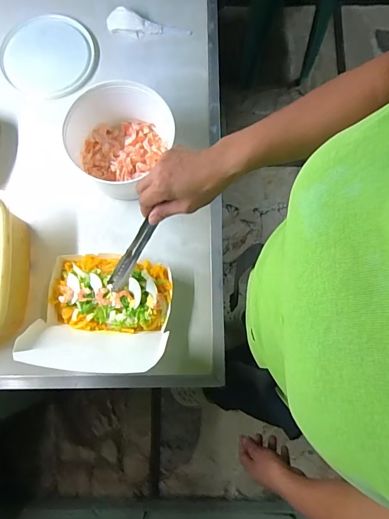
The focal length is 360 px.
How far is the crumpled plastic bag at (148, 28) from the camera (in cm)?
65.3
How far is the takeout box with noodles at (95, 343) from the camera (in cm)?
49.6
